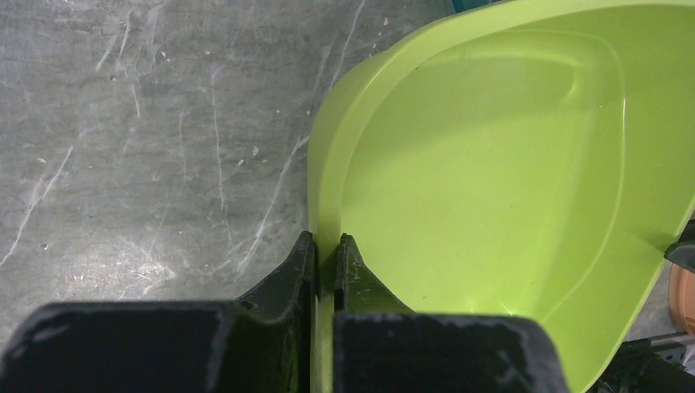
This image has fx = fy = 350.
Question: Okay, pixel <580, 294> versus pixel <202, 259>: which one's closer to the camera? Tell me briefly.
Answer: Pixel <202, 259>, I think.

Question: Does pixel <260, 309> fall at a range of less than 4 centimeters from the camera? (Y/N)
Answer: N

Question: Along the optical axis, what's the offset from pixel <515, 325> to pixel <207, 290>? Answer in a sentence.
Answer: It's 22.8 centimeters farther away.

